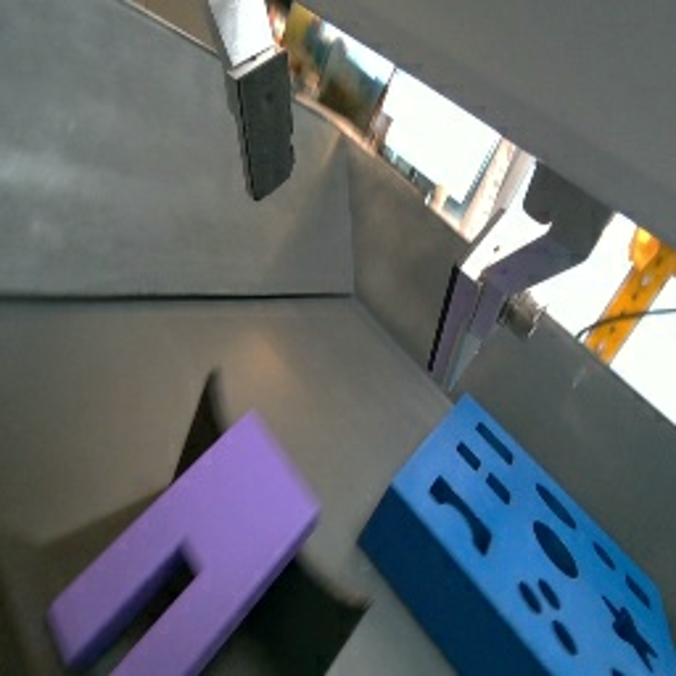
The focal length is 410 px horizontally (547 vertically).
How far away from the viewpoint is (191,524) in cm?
17.9

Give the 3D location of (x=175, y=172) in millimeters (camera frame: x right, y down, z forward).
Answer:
(-151, -121, 400)

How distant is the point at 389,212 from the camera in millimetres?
637

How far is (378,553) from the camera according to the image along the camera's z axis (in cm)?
30.0

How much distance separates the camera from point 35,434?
23.3 cm

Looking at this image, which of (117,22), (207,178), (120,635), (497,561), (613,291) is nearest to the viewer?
(120,635)

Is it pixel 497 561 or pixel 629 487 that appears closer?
pixel 497 561

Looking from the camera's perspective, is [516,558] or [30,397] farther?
[516,558]

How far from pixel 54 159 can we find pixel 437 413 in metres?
0.447

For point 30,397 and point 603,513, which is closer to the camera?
point 30,397

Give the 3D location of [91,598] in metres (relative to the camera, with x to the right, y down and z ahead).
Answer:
(-0.096, 0.079, 0.164)

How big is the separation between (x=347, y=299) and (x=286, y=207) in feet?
0.487

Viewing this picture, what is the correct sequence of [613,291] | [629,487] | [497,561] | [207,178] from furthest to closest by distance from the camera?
[613,291]
[629,487]
[207,178]
[497,561]

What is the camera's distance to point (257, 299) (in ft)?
1.573

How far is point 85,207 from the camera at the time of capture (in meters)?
0.327

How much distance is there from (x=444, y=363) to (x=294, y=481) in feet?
0.299

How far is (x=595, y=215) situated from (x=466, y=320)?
0.137 ft

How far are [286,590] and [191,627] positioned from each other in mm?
51

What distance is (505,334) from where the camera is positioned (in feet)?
1.816

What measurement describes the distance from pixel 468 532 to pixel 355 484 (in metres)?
0.097

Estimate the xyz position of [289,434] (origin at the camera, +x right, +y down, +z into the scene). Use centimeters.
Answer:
(-3.5, 6.1, 35.0)

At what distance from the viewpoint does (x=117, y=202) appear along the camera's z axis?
34.9cm

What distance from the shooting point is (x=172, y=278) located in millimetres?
385
